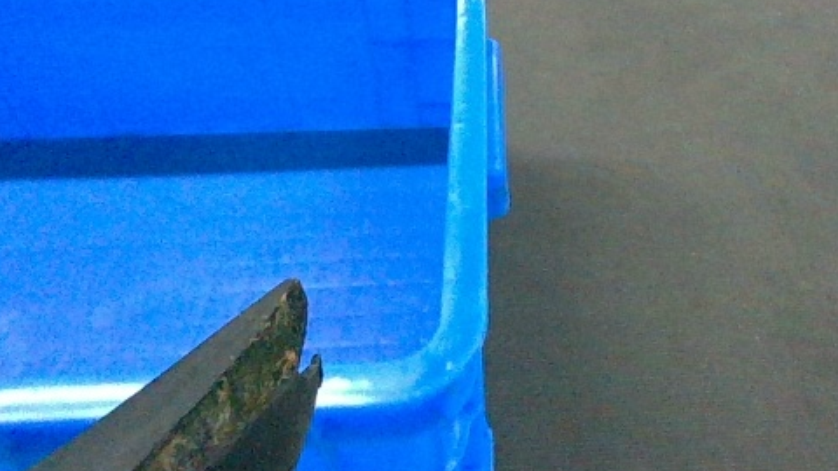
Input: How far is it, along the gripper's heading, from the fingertips to the blue crate at pixel 322,47? In m, please.
Output: 0.374 meters.
Input: Relative to the gripper, is the blue crate at pixel 322,47 on the left?
Output: yes
